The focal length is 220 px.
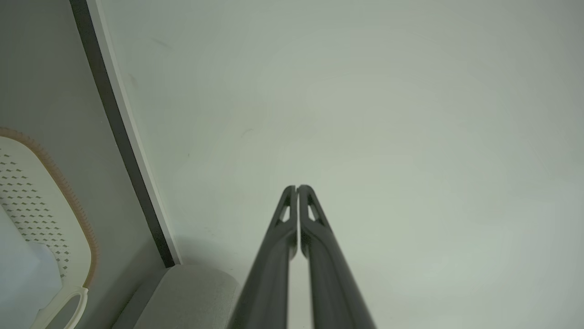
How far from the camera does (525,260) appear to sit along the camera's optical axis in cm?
78.4

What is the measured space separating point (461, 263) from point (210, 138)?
0.986 m

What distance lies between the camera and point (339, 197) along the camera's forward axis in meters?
0.693

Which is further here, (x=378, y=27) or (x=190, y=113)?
(x=190, y=113)

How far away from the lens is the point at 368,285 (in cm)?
88.8

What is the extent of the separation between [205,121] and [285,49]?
0.884ft

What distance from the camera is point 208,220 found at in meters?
0.749

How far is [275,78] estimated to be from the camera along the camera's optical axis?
53.2cm

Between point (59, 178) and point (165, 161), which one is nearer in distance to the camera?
point (59, 178)

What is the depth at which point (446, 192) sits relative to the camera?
674mm

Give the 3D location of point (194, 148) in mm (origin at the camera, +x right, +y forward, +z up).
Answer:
(-274, 622, 74)

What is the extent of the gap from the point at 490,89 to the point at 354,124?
0.338 m

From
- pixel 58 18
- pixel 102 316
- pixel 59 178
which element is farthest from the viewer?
pixel 102 316

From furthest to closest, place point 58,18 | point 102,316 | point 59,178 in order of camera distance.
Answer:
point 102,316, point 58,18, point 59,178

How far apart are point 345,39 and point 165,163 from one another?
1.906 ft

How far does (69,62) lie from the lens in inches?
18.31

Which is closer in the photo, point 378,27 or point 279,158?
point 378,27

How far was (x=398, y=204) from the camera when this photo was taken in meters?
0.703

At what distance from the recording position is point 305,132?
595 mm

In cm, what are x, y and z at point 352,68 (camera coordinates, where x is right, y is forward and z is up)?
(14.0, 51.8, 24.9)

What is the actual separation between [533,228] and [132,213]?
131.5 cm

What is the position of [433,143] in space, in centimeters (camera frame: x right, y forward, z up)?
(38.3, 60.1, 8.5)

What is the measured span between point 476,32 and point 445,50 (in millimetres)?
71
